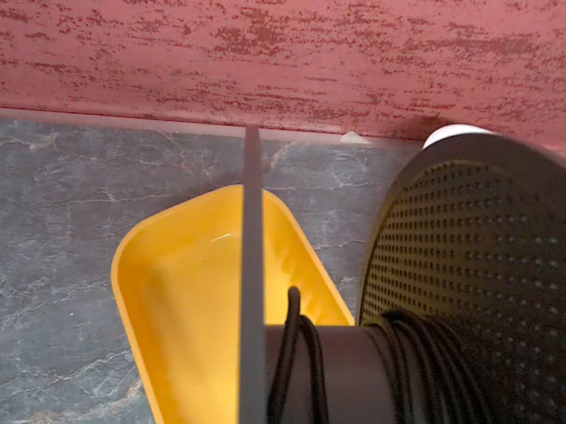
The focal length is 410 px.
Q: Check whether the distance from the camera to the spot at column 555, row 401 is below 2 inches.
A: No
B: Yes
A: A
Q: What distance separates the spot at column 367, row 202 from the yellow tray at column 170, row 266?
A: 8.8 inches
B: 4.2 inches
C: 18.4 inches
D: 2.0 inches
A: A
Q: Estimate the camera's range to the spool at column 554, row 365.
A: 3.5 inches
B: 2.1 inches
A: A
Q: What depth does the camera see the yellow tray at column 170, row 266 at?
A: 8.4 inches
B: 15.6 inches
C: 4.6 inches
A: B
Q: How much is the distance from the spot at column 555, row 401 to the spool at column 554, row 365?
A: 0.3 inches
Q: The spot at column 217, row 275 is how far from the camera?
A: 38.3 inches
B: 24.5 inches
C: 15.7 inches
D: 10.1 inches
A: C
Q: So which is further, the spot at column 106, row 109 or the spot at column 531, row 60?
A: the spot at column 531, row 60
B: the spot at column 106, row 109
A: B
